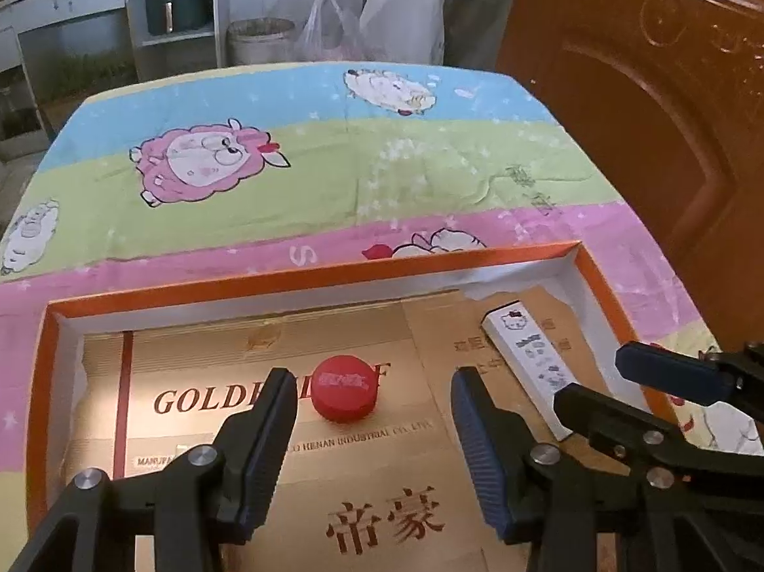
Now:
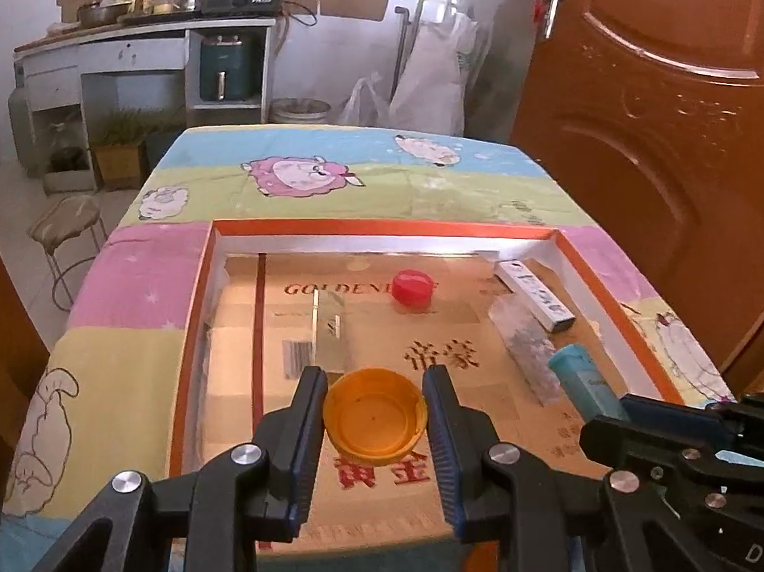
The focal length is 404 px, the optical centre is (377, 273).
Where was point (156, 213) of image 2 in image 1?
[20, 258]
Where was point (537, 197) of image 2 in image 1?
[543, 158]
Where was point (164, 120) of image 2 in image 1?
[112, 62]
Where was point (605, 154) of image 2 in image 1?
[618, 84]
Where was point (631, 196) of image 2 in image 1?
[650, 138]
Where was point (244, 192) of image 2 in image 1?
[123, 204]
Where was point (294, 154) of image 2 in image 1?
[202, 119]
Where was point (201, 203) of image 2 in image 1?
[70, 233]
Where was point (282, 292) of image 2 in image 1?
[150, 410]
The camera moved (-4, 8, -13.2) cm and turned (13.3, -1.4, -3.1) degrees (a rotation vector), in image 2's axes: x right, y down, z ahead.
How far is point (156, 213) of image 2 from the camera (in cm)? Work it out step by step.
Same point in image 1: (20, 258)
Lens distortion: too large to triangulate
Estimated depth: about 33.9 cm
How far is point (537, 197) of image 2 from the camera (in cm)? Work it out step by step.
Same point in image 1: (543, 158)
Lens distortion: too large to triangulate
Estimated depth: about 48.5 cm
